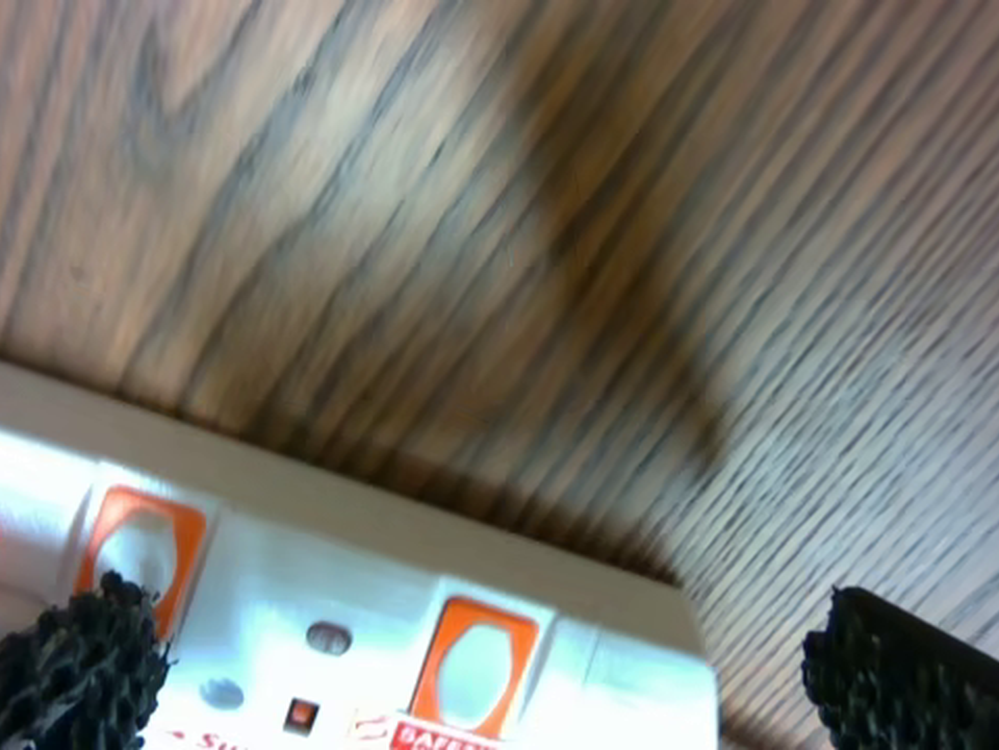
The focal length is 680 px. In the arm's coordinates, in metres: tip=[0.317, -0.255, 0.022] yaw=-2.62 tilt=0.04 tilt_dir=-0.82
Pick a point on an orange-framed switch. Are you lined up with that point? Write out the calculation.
Orange-framed switch: at (479, 628)
Where the gripper would land: (500, 533)
Offset right in the picture ≈ -0.003 m
Offset up in the picture ≈ -0.010 m
Picture right, in the arm's axes = (cos(yaw), sin(yaw)) = (cos(-2.62), sin(-2.62)) = (-0.867, -0.498)
Picture up, in the arm's axes = (-sin(yaw), cos(yaw)) = (0.498, -0.867)
Move = offset right × picture right + offset up × picture up = -0.003 × (-0.867, -0.498) + (-0.010) × (0.498, -0.867) = (-0.002, 0.010) m
Goal = tip + move = (0.317, -0.255) + (-0.002, 0.010) = (0.315, -0.245) m
Distance to move = √((-0.002)² + 0.010²) = 0.010 m
Lined up (within 0.02 m)? 0.010 < 0.02, so yes
